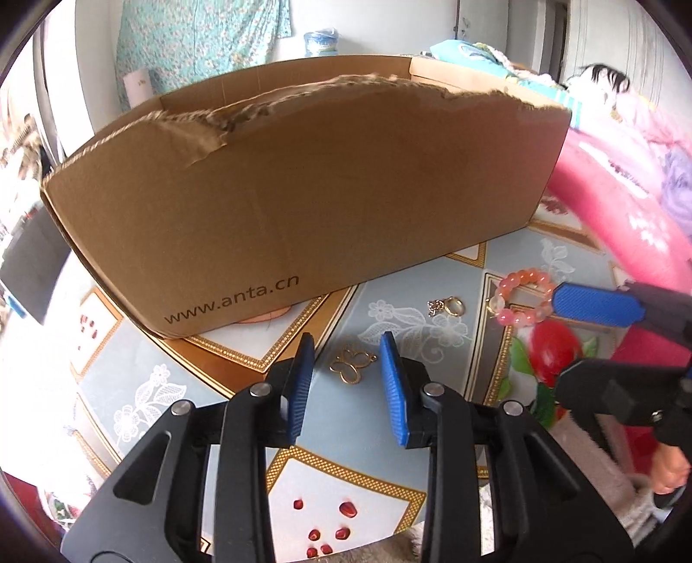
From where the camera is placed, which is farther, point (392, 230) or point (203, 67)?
point (203, 67)

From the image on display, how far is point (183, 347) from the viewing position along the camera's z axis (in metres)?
0.128

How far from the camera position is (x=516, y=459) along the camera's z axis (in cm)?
4.6

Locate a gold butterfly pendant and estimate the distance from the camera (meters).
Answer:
(351, 365), 0.124 meters

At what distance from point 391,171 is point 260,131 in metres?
0.056

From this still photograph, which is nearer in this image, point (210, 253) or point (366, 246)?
point (210, 253)

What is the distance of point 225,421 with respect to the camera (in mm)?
62

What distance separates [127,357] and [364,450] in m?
0.149

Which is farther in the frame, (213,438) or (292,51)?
(292,51)

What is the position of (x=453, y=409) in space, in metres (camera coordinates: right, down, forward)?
(0.032, 0.040, 0.068)

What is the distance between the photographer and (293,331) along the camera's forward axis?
0.447 feet

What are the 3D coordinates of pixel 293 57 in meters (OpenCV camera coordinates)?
(-0.417, -1.661, 1.488)

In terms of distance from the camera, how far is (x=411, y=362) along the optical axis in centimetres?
9.7

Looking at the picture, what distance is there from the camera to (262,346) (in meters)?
0.130

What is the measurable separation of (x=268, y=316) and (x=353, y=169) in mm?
91

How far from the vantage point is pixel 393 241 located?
13.8 centimetres

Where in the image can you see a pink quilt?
(619,195)

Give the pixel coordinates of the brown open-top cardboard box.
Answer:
(303, 191)

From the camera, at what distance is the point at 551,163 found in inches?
5.55

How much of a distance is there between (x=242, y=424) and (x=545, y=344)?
159 millimetres

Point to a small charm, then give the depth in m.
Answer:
[448,305], 0.145 m
